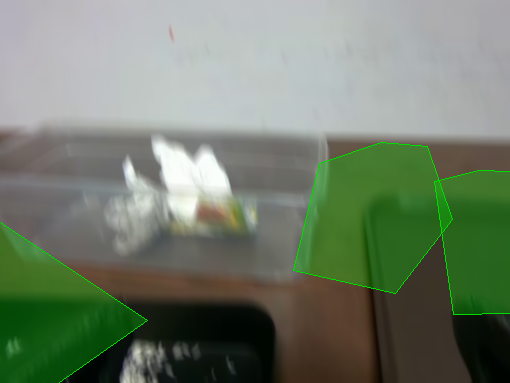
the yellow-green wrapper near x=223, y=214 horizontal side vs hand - left
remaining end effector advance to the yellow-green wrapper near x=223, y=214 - 175 mm
